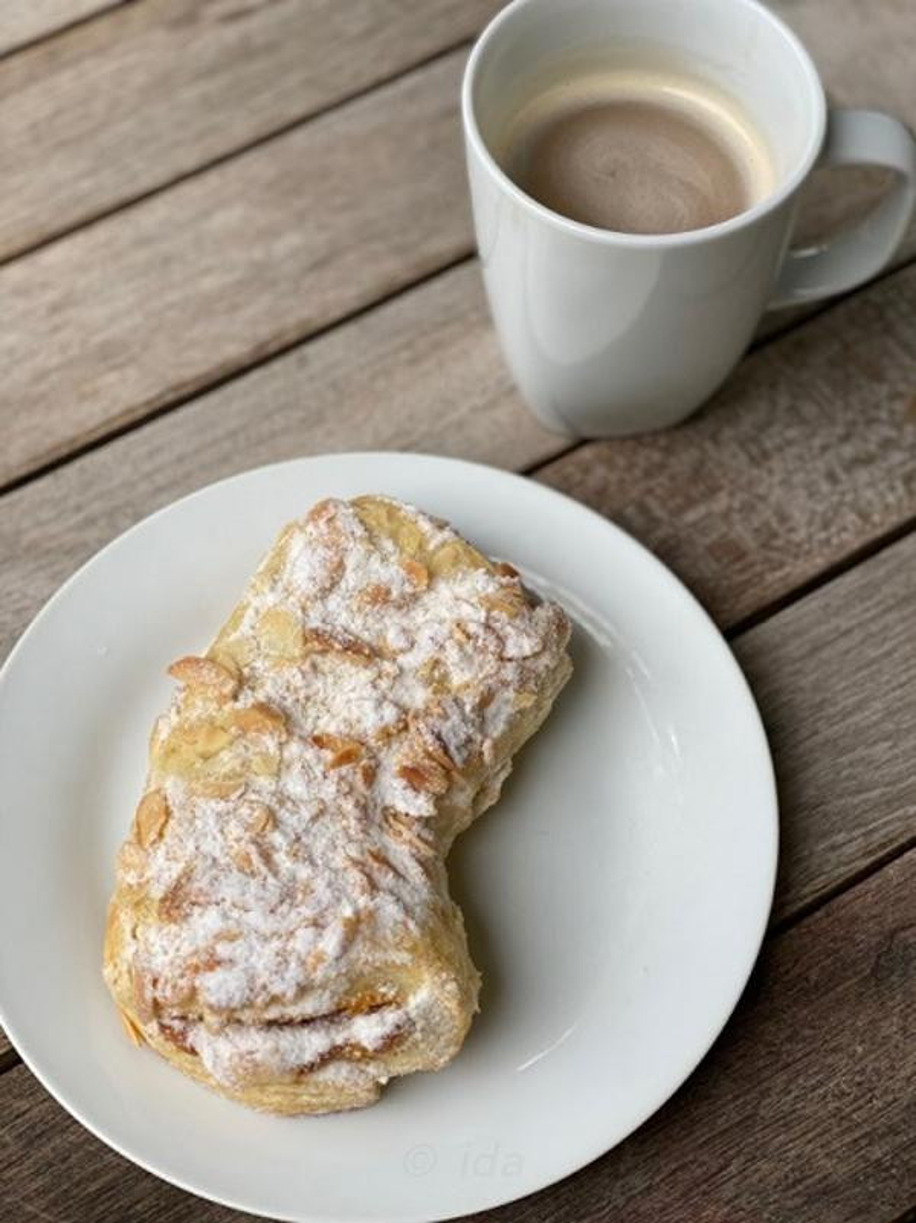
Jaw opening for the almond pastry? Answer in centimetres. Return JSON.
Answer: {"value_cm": 8}
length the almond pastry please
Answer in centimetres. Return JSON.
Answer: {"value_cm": 15}
